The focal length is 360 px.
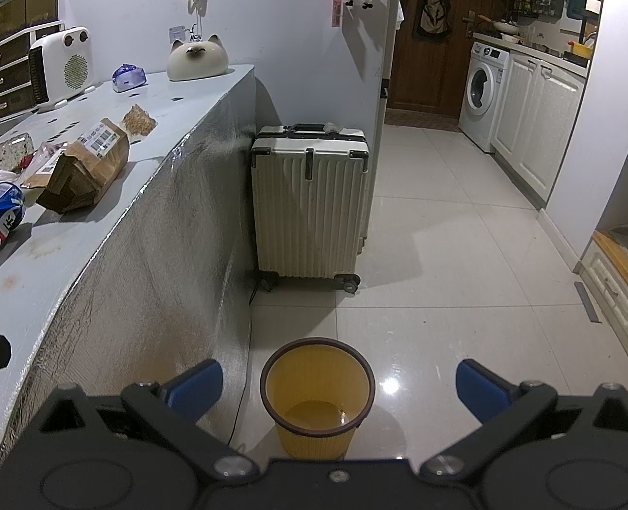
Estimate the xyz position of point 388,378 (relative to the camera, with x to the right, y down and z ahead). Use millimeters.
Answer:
(221, 374, 1034)

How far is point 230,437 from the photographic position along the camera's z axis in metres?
0.84

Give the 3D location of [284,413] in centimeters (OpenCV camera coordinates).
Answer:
(-8.4, 41.6, 88.7)

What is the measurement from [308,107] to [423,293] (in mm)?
793

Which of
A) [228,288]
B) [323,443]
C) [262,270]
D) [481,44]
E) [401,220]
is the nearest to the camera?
[323,443]

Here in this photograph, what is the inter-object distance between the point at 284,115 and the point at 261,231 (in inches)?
15.64

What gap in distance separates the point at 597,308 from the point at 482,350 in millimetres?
699

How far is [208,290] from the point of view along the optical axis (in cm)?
66.9

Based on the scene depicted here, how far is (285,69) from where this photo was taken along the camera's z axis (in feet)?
3.44

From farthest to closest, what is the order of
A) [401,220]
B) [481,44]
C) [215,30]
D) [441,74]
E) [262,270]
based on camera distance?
[441,74], [481,44], [401,220], [262,270], [215,30]

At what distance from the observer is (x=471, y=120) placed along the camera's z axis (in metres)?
2.63

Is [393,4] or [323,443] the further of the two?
[393,4]

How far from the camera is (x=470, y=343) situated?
44.59 inches

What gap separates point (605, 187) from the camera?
3.918ft

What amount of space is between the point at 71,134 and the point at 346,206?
796 millimetres

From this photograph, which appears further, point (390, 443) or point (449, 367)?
point (449, 367)

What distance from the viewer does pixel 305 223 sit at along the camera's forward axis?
1.15m

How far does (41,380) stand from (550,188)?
7.100 ft

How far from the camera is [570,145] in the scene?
56.94 inches

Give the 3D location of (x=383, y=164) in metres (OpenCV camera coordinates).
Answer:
(0.431, -0.574, 2.213)

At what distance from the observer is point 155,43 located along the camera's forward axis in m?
0.98

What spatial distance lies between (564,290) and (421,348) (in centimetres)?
81.1

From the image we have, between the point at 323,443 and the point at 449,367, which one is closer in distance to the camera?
the point at 323,443
